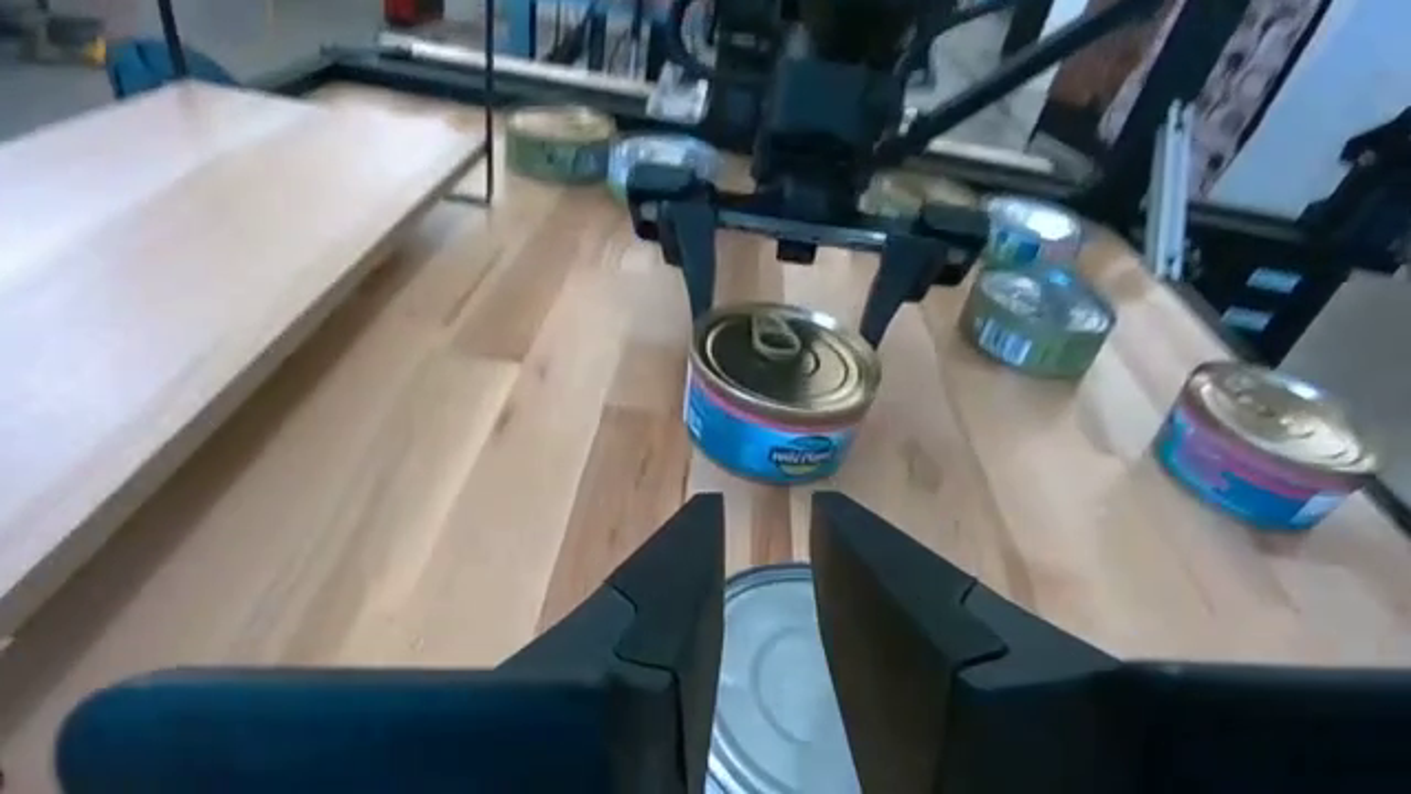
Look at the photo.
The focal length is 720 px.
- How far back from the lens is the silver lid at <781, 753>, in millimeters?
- The camera is 180 millimeters from the silver lid at <781, 753>.
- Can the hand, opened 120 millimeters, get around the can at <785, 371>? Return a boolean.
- True
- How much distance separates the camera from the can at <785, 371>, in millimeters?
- Close to 298 millimeters.
